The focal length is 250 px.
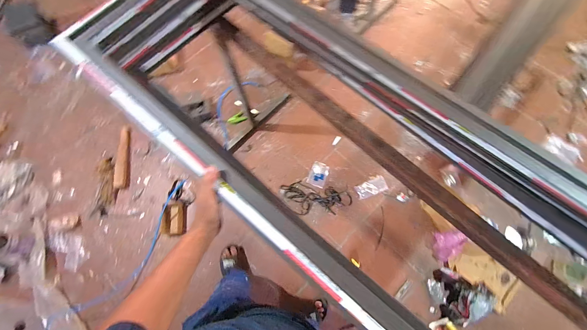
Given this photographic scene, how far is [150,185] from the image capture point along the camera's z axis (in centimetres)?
151.2

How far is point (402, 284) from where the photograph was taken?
1.327 m

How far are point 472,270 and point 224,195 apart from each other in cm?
142.2

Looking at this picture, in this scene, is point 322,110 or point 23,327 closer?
point 322,110

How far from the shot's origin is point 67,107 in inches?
65.09

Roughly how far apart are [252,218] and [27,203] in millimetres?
1700

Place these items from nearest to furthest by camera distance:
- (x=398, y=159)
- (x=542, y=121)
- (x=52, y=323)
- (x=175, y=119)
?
1. (x=175, y=119)
2. (x=398, y=159)
3. (x=52, y=323)
4. (x=542, y=121)

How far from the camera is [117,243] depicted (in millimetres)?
1405

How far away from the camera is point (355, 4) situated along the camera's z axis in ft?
6.074

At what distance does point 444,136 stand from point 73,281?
1.775 meters

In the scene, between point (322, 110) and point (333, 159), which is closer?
point (322, 110)

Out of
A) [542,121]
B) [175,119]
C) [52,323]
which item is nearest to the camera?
[175,119]

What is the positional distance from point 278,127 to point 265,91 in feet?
0.920

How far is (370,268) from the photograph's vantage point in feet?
4.503

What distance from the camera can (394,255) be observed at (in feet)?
4.442

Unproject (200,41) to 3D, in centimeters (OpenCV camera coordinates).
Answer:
(-64.1, -85.8, 176.0)

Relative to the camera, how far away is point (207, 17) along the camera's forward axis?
0.768m

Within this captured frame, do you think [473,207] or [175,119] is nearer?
[175,119]

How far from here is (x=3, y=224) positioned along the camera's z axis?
134.2 centimetres

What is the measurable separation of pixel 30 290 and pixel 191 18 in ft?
5.313

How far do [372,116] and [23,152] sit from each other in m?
2.116

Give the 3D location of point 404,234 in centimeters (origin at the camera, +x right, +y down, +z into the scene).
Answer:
(60.0, 37.8, 137.6)

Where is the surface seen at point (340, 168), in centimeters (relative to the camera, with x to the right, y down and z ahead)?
(27.8, 2.1, 149.4)
